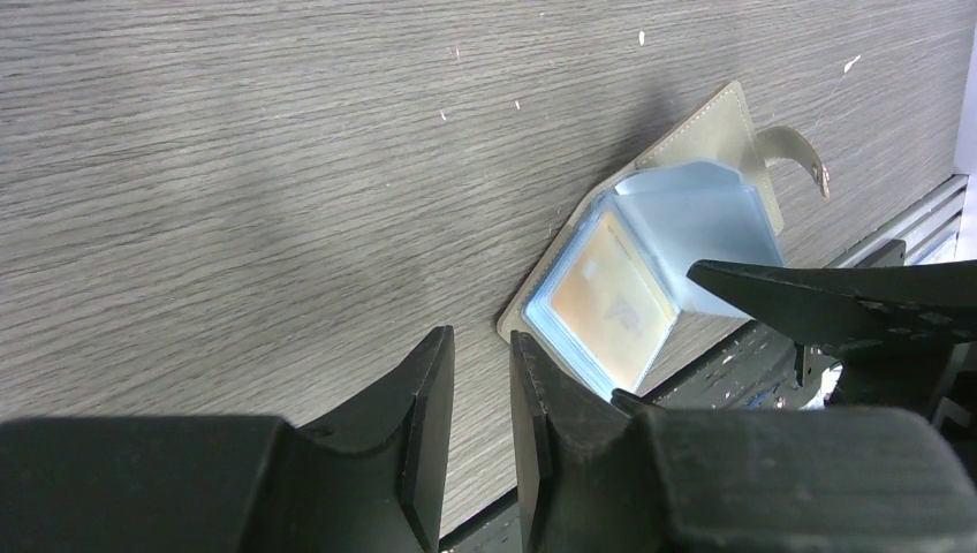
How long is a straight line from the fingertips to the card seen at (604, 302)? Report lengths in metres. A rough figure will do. about 0.10m
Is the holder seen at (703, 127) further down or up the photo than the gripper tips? up
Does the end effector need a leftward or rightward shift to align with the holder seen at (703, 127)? right
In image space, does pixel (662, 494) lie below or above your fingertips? below
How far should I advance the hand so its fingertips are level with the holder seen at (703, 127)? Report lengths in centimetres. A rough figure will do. about 11cm
